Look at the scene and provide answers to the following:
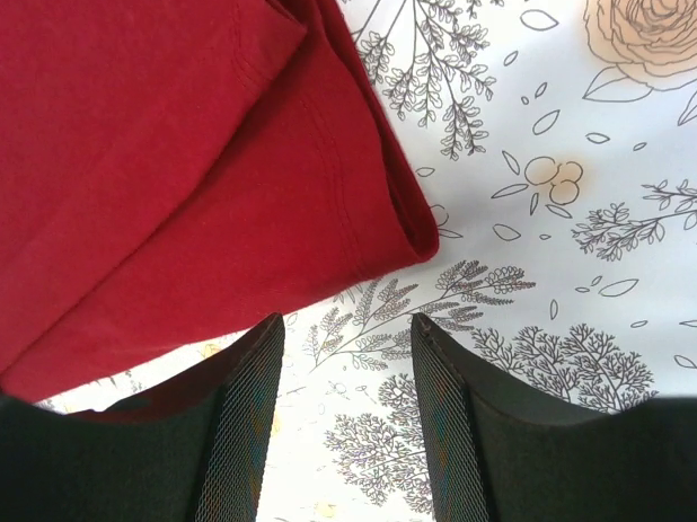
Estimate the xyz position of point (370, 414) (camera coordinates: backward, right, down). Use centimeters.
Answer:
(-20.5, 1.0, 7.2)

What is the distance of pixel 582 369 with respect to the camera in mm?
155

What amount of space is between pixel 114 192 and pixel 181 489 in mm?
192

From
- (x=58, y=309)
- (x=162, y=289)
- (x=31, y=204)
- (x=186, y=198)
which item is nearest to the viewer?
(x=186, y=198)

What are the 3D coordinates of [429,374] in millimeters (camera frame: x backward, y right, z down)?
(-113, 21, 29)

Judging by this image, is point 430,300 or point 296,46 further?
point 430,300

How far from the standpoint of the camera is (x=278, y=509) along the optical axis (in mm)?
267

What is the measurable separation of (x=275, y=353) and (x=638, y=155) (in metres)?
0.12

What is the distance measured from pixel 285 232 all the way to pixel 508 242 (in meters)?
0.09

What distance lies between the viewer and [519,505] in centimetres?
5.9

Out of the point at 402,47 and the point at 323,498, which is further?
the point at 323,498

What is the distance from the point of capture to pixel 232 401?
8.5 centimetres

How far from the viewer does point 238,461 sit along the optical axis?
90 mm

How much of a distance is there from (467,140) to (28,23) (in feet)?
0.67

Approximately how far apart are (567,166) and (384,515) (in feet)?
0.64

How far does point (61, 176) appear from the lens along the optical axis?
233 mm

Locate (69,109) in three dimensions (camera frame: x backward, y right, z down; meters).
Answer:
(-0.211, -0.134, -0.072)

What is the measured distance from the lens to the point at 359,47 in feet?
0.48

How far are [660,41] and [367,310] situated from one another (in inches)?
5.02

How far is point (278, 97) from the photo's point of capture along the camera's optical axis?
0.16 m

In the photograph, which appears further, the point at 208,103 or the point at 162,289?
the point at 162,289

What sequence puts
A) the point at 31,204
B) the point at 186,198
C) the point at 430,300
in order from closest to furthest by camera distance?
the point at 430,300 < the point at 186,198 < the point at 31,204

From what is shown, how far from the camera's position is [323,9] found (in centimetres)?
14.5
